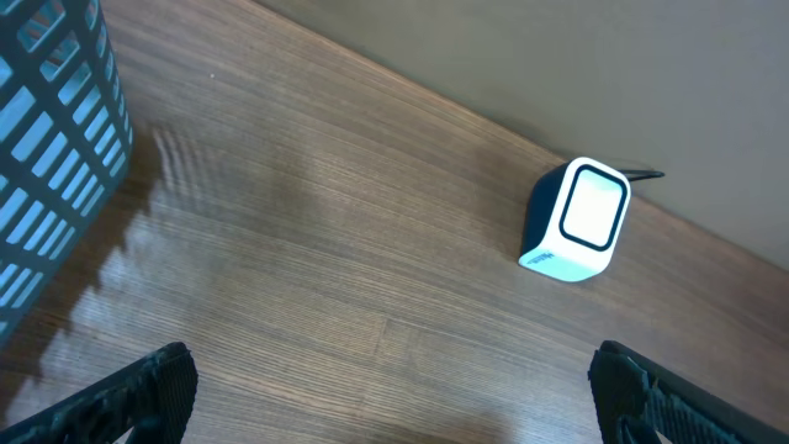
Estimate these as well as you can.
[request] Which side of the white barcode scanner is its near side to the gripper, right or left, as the camera sees it?
[reply] left
[request] If the wrist turned the camera away from the white barcode scanner, would it be turning left or right?
[reply] left
